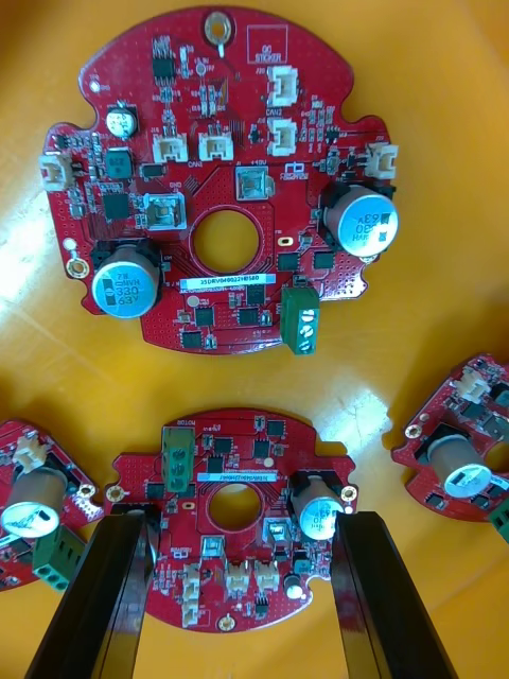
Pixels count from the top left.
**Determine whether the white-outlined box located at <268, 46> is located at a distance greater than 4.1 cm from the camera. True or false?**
True.

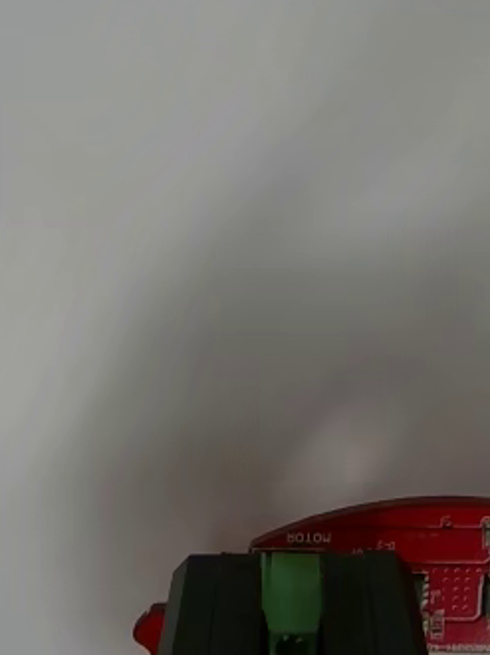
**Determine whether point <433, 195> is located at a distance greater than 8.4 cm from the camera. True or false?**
True.

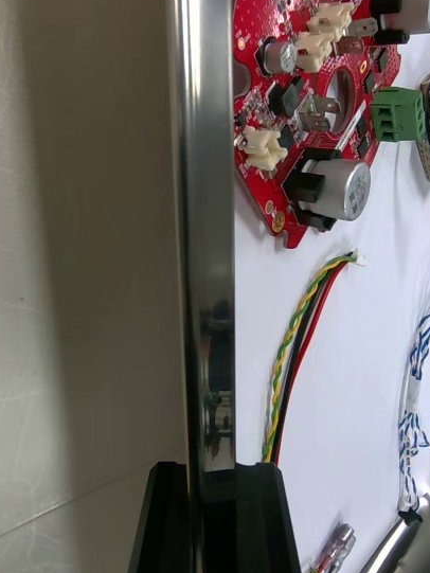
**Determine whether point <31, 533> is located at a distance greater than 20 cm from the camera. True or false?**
False.

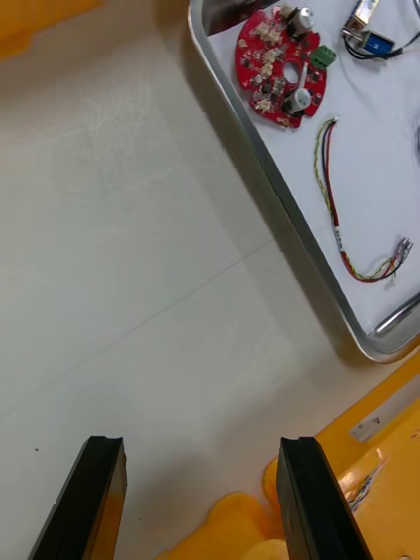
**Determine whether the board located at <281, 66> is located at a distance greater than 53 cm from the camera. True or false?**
False.

